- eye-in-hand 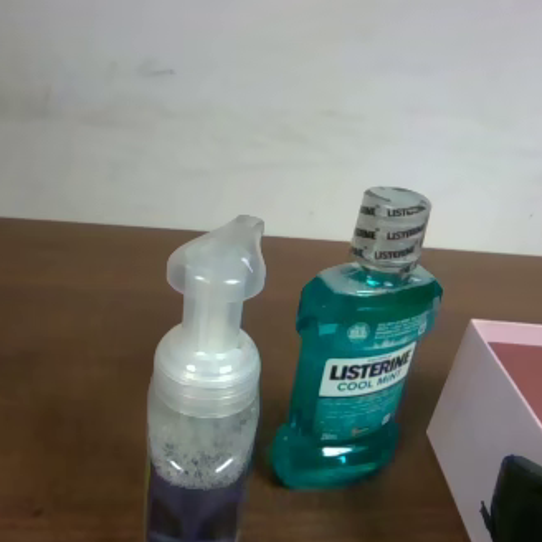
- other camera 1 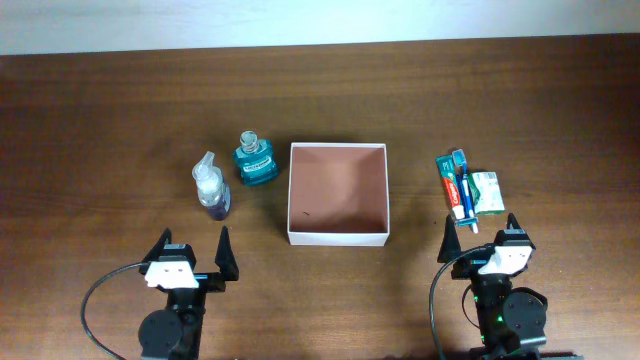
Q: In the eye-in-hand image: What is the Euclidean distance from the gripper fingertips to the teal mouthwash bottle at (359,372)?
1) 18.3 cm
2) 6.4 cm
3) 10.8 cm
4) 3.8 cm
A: 1)
